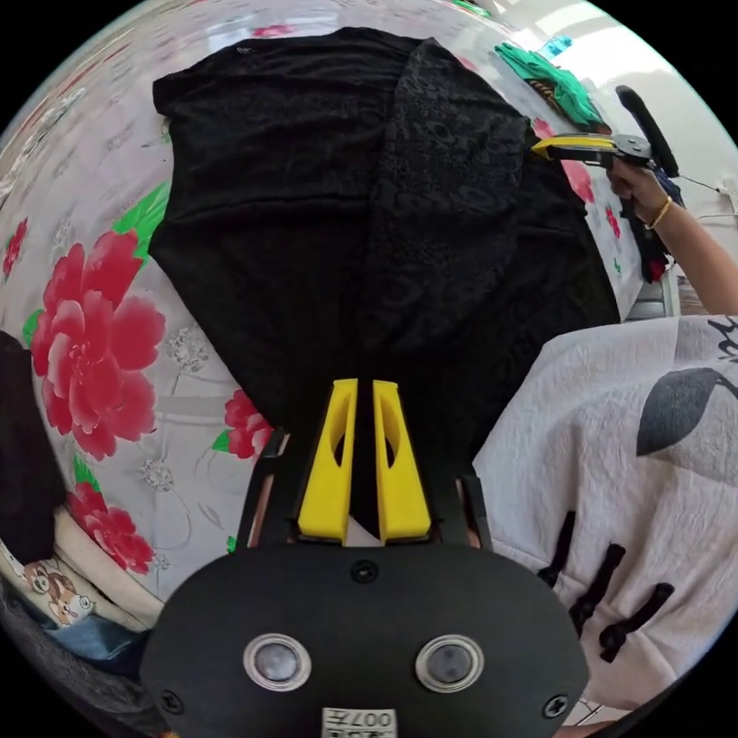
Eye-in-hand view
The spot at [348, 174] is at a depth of 153 millimetres.
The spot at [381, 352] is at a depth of 176 millimetres.
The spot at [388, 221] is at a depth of 164 millimetres.
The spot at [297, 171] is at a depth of 142 millimetres.
